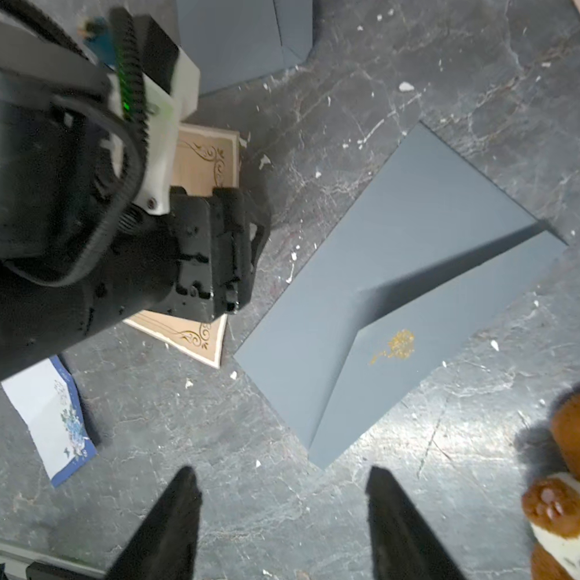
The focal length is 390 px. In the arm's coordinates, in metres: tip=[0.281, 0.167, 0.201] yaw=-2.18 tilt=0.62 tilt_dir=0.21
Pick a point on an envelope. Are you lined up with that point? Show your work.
Envelope: at (403, 276)
Spot straight below the gripper: (419, 331)
Offset right in the image ≈ -0.011 m
Offset up in the image ≈ 0.034 m
Image right, in the arm's axes = (cos(yaw), sin(yaw)) = (cos(-2.18), sin(-2.18)) = (-0.572, -0.820)
Image up, in the arm's axes = (-sin(yaw), cos(yaw)) = (0.820, -0.572)
Move = offset right × image right + offset up × image up = -0.011 × (-0.572, -0.820) + 0.034 × (0.820, -0.572) = (0.034, -0.010) m
Target = tip + move = (0.281, 0.167) + (0.034, -0.010) = (0.315, 0.157) m
Distance to move = √(0.034² + (-0.010)²) = 0.035 m
Lined up (within 0.02 m)? 0.035 ≥ 0.02, so no
